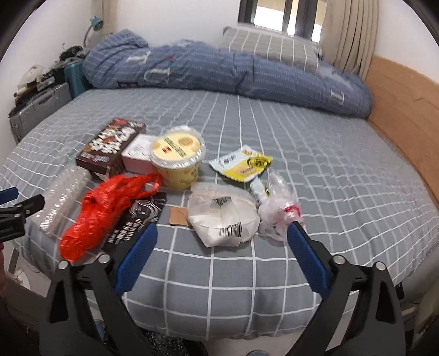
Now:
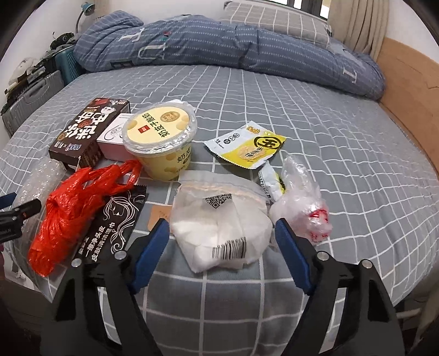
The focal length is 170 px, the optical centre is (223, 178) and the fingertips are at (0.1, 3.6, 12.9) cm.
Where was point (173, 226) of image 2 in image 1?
[190, 218]
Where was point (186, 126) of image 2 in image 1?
[198, 149]
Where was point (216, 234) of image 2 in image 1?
[221, 222]
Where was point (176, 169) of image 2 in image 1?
[189, 181]
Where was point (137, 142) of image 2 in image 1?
[163, 159]
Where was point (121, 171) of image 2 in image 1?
[144, 181]
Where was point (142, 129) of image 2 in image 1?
[165, 150]
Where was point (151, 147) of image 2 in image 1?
[174, 163]
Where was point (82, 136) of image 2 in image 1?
[108, 150]
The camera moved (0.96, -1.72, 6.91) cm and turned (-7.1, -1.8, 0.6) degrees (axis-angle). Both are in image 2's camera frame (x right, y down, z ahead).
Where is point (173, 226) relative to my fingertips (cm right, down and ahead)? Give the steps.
In image 1: (190, 218)
Lens distortion: small
Without the rotation = (190, 218) rotated by (7.1, 1.8, -0.6) degrees = (196, 196)
Disparity in y = 196 - 226 = -30 px
Pixels from centre = 196 - 178 = 18 px
Depth = (focal length · move down - pixels from centre · move ahead) / disparity = (170 · (-1.72) - 18 · 6.91) / (-30) = (-292.4 - 124.38) / (-30) = -416.78 / (-30) = 13.9 cm
Right of the camera ≈ -4.4 cm
Down from the camera ≈ 4.1 cm
From the fingertips = (right, down, depth) - fingertips = (-4.4, 4.1, 13.9) - (0.1, 3.6, 12.9) = (-4.5, 0.5, 1.0) cm
If I closed now, would that point be between the fingertips? maybe
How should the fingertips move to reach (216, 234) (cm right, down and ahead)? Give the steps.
In image 1: (221, 222)
Lens distortion: small
Without the rotation = (221, 222) rotated by (7.1, 1.8, -0.6) degrees = (227, 200)
Disparity in y = 200 - 234 = -34 px
Pixels from centre = 200 - 178 = 22 px
Depth = (focal length · move down - pixels from centre · move ahead) / disparity = (170 · (-1.72) - 22 · 6.91) / (-34) = (-292.4 - 152.02) / (-34) = -444.42 / (-34) = 13.1 cm
Right of the camera ≈ -0.6 cm
Down from the camera ≈ 4.5 cm
From the fingertips = (right, down, depth) - fingertips = (-0.6, 4.5, 13.1) - (0.1, 3.6, 12.9) = (-0.7, 0.9, 0.2) cm
If I closed now, would that point be between the fingertips? yes
